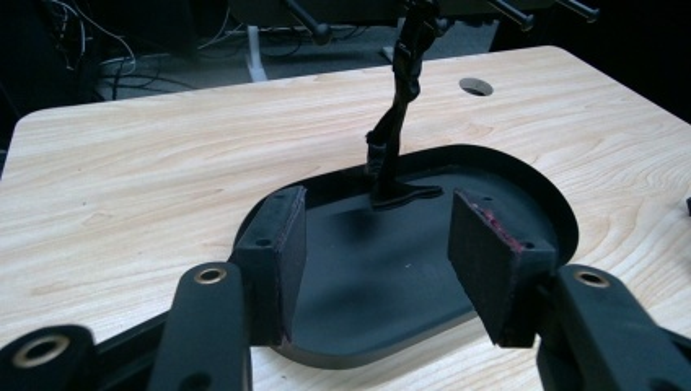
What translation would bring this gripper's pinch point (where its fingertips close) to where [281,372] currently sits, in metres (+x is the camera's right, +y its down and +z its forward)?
(-0.052, 0.108, 0.118)

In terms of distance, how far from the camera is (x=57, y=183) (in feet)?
1.041

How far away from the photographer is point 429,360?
0.245 metres

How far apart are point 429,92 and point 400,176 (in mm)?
187

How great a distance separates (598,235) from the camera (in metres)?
0.337

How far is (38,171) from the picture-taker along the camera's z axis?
324 millimetres

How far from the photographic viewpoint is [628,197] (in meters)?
0.378

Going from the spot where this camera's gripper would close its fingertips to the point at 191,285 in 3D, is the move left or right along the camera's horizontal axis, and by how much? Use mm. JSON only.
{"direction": "left", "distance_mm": 38}

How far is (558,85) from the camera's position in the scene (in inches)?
21.01

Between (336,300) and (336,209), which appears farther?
(336,209)

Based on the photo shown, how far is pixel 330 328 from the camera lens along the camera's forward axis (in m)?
0.252

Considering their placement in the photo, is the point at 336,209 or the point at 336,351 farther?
the point at 336,209

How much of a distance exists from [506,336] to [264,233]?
0.057 meters

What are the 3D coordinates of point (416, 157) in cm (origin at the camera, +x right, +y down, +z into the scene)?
(6.9, -3.8, 34.8)

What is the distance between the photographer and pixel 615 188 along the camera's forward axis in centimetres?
38.7

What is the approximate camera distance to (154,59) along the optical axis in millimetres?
1642

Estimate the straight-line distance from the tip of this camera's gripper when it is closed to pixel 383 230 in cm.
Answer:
20.3

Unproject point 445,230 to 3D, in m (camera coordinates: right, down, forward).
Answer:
(0.091, 0.031, 0.321)

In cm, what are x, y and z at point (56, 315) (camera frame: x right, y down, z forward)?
(-19.9, 8.2, 24.0)

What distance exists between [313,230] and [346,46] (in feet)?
6.014

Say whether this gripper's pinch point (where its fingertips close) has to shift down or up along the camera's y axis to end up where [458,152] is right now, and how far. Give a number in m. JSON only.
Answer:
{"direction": "up", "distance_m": 0.052}

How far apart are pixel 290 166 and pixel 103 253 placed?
17.6 cm

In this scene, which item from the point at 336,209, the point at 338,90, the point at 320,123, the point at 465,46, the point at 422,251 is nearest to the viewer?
the point at 422,251

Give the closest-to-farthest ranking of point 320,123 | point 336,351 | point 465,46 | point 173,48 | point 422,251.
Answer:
1. point 336,351
2. point 422,251
3. point 320,123
4. point 173,48
5. point 465,46

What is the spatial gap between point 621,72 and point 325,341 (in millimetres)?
1144

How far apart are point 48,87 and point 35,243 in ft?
4.242
